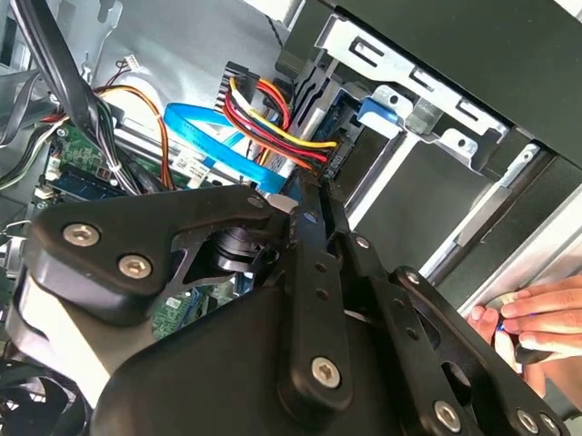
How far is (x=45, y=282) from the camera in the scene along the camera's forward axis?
6.6cm

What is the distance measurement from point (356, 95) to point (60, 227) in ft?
0.381

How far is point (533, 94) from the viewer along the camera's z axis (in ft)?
0.418

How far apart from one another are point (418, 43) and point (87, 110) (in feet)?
0.556

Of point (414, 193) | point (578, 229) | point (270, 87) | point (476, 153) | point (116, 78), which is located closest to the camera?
point (476, 153)

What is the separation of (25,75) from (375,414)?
0.239 meters

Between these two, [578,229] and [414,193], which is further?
[578,229]

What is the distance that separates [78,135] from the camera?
28.2 centimetres

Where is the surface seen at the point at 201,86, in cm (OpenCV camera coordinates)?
(-6.9, -10.2, 28.4)

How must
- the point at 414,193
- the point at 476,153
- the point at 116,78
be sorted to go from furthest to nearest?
the point at 116,78 > the point at 414,193 > the point at 476,153

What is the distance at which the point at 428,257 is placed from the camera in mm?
169

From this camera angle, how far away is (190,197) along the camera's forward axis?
0.320ft

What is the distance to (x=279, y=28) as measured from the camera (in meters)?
0.267

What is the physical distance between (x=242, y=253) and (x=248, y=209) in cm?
1.4

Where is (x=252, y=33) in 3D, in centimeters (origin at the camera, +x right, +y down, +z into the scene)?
(-2.7, -13.7, 26.8)

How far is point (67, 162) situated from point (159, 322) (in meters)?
0.183

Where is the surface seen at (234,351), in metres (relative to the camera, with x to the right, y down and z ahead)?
(-0.010, 0.025, 0.067)

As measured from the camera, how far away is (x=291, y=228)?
0.109 meters

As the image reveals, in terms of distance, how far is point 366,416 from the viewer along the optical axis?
0.065 m

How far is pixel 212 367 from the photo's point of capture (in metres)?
0.062

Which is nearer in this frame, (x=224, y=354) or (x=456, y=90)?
(x=224, y=354)

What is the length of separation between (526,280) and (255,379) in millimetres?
431
